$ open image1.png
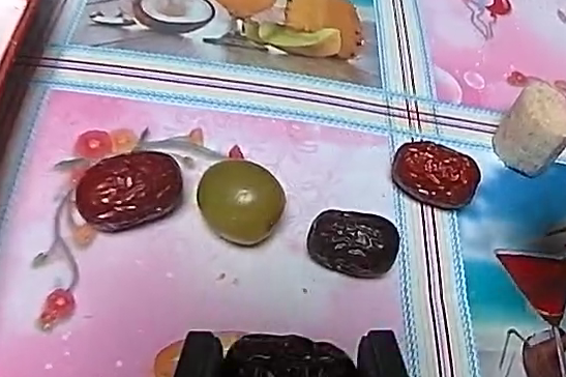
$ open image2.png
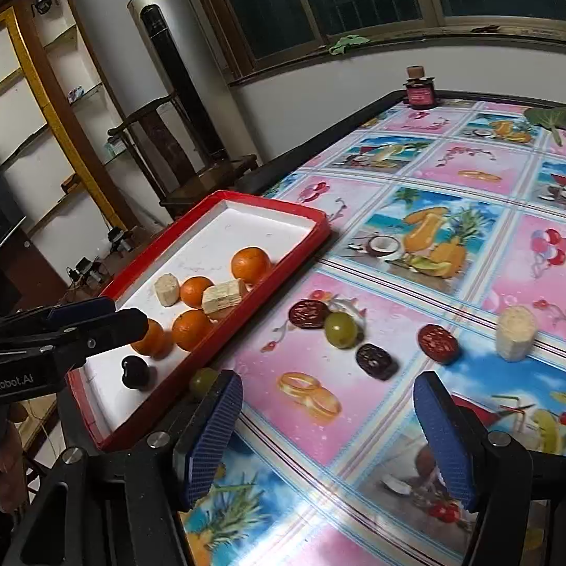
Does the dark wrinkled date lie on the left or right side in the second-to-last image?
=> left
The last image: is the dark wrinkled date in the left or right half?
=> right
